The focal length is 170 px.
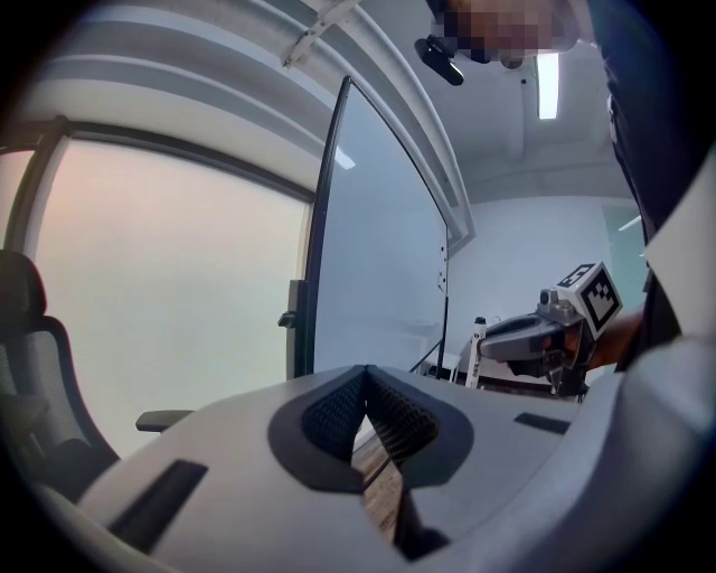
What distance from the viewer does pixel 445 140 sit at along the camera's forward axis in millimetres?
686

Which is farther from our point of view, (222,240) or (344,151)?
(222,240)

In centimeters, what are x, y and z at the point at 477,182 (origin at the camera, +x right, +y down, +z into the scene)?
(164.1, -143.5, 188.7)

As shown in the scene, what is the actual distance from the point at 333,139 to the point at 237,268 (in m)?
0.76

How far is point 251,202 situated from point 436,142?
1058 mm

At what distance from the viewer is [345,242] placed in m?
0.31

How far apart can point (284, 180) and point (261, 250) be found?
43.0cm

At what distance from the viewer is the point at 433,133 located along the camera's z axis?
66.3 cm

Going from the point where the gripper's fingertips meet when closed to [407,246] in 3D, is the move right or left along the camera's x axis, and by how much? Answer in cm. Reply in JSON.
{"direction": "right", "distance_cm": 15.0}

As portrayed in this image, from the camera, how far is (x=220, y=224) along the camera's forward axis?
659mm

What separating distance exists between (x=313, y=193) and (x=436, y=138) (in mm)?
792

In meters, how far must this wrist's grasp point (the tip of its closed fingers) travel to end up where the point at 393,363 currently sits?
0.43

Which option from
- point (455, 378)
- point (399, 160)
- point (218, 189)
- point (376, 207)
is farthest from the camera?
point (455, 378)

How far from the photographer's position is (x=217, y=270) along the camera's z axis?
662mm

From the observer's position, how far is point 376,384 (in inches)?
3.61

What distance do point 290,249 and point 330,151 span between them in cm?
77.6

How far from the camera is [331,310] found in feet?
0.94

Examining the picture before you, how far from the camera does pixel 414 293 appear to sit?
60.7cm

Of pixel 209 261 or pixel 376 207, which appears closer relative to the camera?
pixel 376 207

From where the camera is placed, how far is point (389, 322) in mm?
456

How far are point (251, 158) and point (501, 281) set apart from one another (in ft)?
8.35

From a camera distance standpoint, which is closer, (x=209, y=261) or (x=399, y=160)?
(x=399, y=160)

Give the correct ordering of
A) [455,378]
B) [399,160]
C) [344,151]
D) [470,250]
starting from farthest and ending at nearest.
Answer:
[470,250], [455,378], [399,160], [344,151]

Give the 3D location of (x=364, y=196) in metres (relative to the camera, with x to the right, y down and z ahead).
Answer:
(0.008, -0.198, 0.352)

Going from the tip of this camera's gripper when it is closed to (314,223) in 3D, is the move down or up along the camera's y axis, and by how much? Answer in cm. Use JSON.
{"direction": "up", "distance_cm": 15.2}

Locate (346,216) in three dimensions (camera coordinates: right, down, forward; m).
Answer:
(-0.027, -0.131, 0.310)

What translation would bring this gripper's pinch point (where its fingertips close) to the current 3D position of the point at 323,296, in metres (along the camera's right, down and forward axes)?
(-0.068, -0.035, 0.163)
